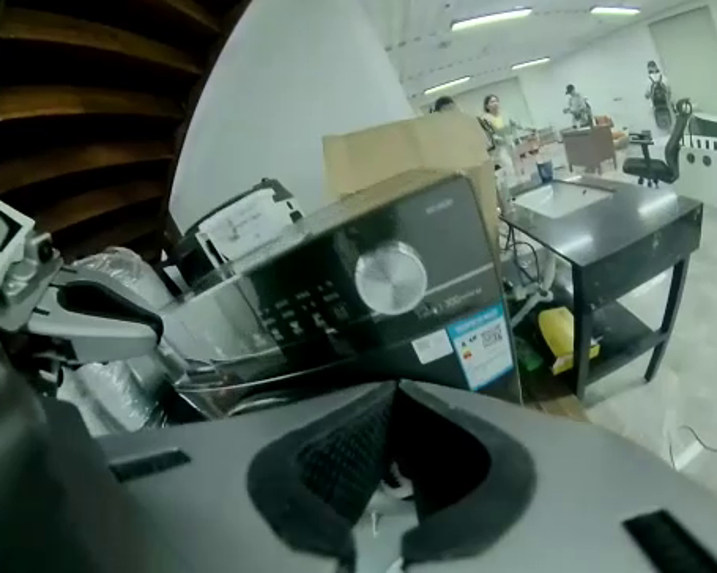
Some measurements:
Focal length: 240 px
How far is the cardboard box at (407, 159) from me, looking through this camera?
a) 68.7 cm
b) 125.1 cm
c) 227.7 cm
a)
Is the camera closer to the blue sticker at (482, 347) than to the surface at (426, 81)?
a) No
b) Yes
b)
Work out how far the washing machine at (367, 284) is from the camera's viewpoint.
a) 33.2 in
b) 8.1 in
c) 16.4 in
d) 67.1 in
b)
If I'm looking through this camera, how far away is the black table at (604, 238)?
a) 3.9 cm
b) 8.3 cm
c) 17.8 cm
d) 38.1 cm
d)
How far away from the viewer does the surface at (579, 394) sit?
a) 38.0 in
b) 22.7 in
b)
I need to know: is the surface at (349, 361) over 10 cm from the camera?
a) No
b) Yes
b)
